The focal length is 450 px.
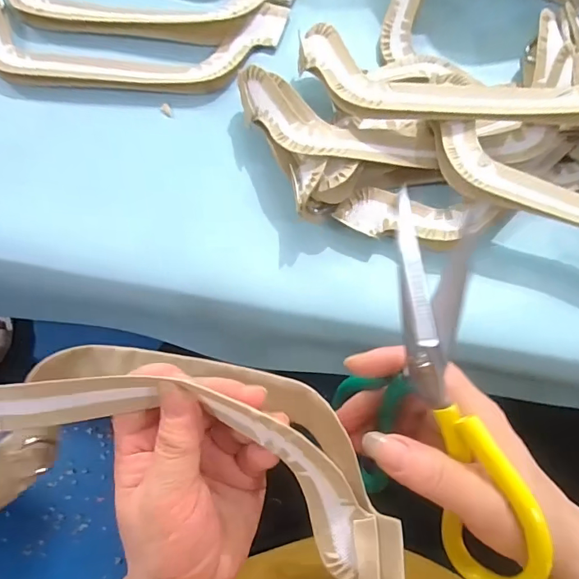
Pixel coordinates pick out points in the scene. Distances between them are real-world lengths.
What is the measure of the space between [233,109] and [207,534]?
0.311 metres

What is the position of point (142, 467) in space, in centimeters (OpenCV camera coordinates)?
(-6.8, 8.3, 20.3)

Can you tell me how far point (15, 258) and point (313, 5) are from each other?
12.59 inches

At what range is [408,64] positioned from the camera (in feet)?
1.239

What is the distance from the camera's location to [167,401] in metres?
0.201

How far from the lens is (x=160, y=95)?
1.290 feet

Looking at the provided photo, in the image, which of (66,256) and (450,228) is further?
(66,256)

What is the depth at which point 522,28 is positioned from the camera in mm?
390

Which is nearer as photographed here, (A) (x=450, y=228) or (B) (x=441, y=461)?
(B) (x=441, y=461)

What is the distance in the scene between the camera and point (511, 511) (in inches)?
6.95

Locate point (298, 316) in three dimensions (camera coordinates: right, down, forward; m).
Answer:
(0.007, 0.022, 0.339)

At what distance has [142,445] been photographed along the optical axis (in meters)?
0.214

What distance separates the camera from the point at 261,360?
380 millimetres

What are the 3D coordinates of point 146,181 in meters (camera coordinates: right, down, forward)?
(-0.113, -0.083, 0.383)

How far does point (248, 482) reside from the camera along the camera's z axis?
0.224 meters

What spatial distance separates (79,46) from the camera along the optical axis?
0.410m

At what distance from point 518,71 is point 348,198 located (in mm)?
182

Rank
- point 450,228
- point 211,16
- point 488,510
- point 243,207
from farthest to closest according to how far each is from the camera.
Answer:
point 211,16 > point 243,207 > point 450,228 > point 488,510

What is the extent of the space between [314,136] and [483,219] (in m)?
0.131

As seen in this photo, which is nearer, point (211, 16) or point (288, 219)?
point (288, 219)

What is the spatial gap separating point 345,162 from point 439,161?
0.067 metres

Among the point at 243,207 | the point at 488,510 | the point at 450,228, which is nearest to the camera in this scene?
the point at 488,510
